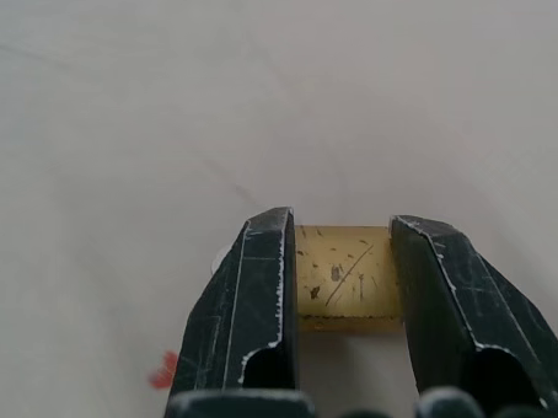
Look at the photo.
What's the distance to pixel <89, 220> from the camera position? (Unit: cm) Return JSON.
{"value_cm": 12.0}
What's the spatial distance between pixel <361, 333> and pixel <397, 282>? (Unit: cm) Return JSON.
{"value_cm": 1.6}
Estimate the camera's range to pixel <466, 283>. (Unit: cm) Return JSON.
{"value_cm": 6.9}
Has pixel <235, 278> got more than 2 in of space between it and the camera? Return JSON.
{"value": true}
